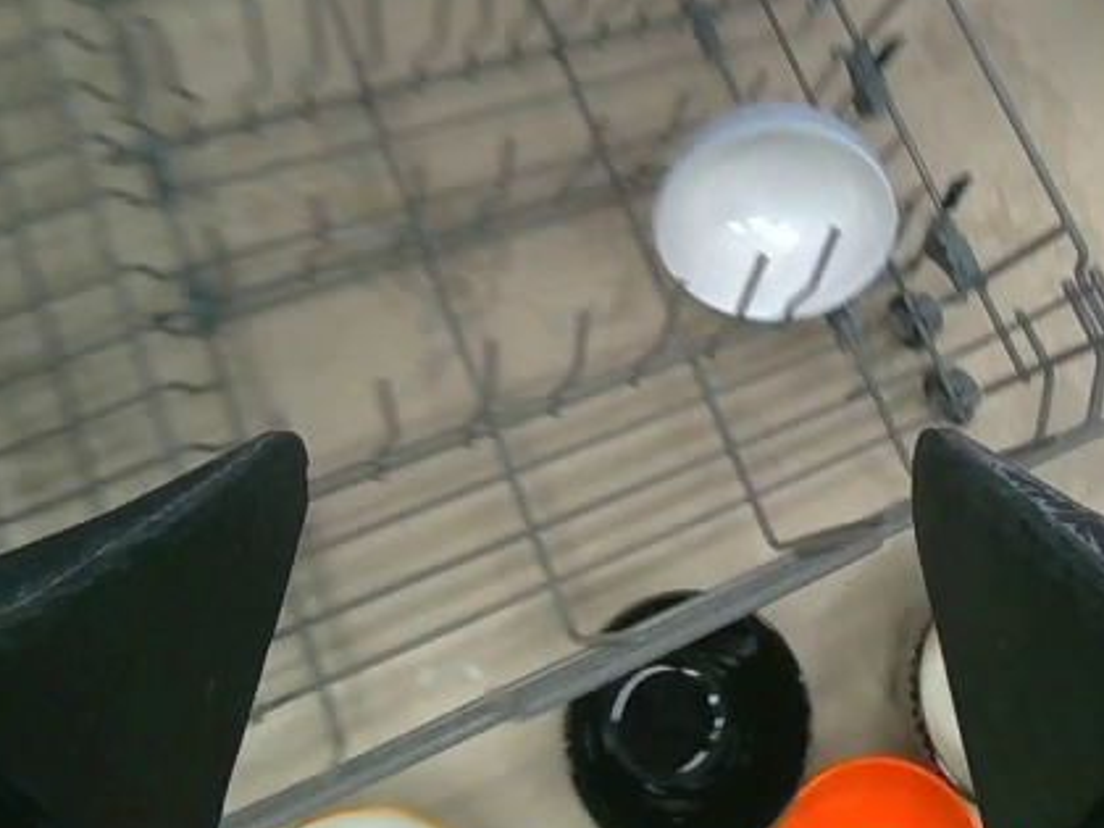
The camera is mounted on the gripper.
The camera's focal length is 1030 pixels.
Measure the width of the white bowl at (776, 177) from the image. -> Roughly 119 millimetres
Compute the norm of the vector from the black bowl at (684, 750) to the white bowl at (776, 177). -> Roughly 278 millimetres
